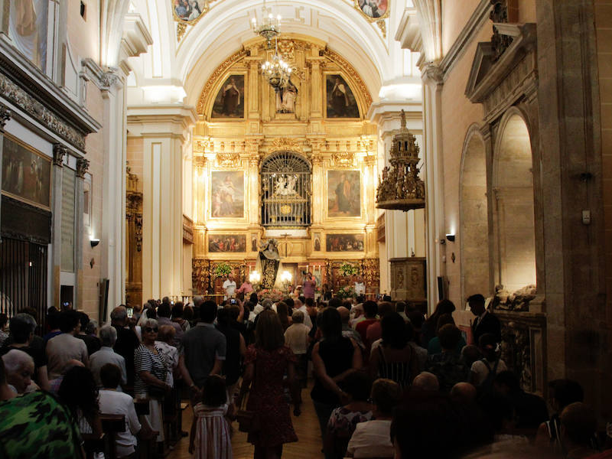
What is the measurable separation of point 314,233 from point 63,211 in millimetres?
17127

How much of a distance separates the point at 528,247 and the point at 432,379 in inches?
301

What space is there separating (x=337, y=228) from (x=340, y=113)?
5.05 metres

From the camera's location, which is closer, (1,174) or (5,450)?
(5,450)

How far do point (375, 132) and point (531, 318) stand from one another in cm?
2215

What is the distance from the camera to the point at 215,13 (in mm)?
26714

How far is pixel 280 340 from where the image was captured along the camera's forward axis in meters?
6.06

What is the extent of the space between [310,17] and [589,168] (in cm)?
2228

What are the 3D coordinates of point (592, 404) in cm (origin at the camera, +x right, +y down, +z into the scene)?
(312, 190, 781)

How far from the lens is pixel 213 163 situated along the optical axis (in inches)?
1194

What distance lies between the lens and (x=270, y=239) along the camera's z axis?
92.2 ft

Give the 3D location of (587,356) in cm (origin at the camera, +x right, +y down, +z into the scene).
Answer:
(307, 138, 783)

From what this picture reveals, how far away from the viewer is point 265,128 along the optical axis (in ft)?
101

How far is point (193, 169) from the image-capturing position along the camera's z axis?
30.0 metres

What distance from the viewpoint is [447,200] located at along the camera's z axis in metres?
16.0

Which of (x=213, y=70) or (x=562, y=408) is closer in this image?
(x=562, y=408)

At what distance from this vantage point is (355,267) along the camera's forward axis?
29.2 metres

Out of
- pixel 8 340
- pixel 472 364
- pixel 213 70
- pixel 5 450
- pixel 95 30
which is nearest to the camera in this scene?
pixel 5 450

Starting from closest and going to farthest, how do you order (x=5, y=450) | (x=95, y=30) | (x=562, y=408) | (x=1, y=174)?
1. (x=5, y=450)
2. (x=562, y=408)
3. (x=1, y=174)
4. (x=95, y=30)

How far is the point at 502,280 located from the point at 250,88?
828 inches

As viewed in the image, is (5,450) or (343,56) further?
(343,56)

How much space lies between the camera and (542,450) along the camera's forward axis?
1141mm

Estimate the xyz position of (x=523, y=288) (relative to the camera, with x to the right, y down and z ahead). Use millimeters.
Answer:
(3136, 854, 10325)
